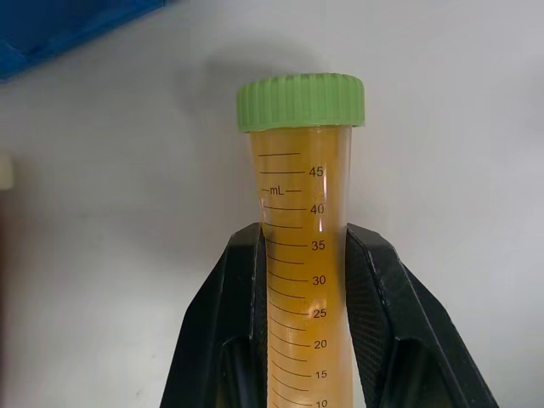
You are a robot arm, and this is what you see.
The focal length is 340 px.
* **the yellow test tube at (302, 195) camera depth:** 0.084 m.
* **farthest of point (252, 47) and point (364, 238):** Point (252, 47).
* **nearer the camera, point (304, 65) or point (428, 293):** Point (428, 293).
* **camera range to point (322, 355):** 0.094 m.
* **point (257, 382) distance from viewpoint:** 0.065 m.
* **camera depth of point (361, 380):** 0.078 m.
